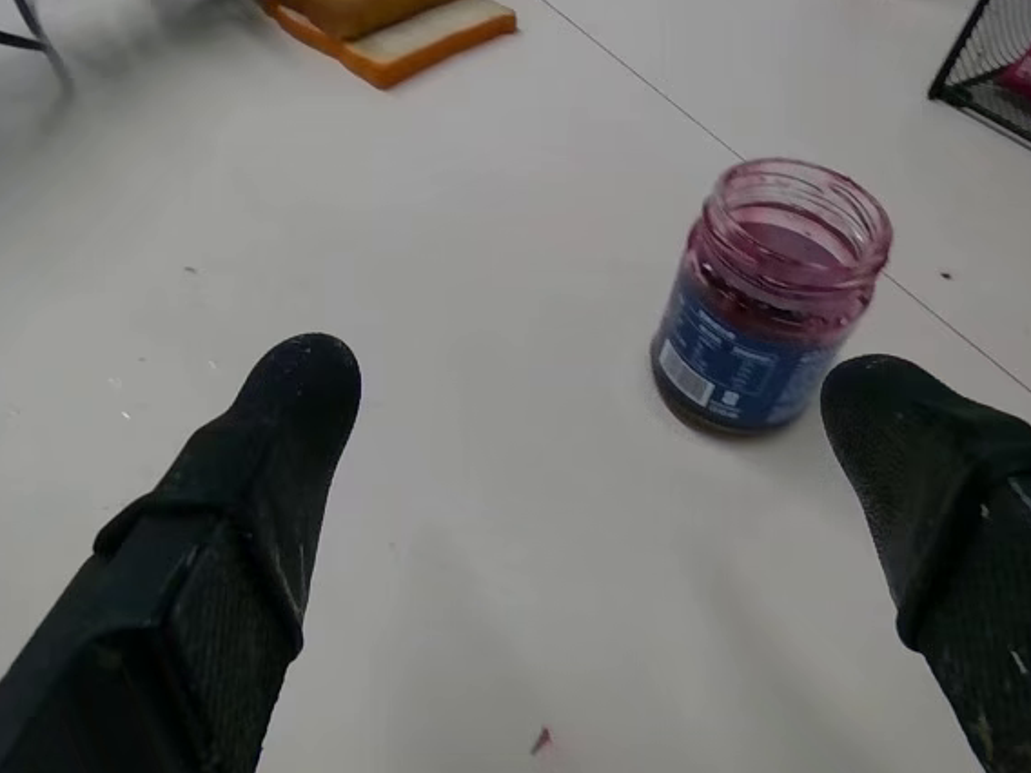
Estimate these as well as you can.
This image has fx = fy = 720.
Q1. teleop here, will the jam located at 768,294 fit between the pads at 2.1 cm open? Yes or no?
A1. No.

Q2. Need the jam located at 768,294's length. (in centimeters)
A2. Roughly 8.7 cm.

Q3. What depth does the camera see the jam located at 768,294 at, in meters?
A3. Roughly 0.194 m.

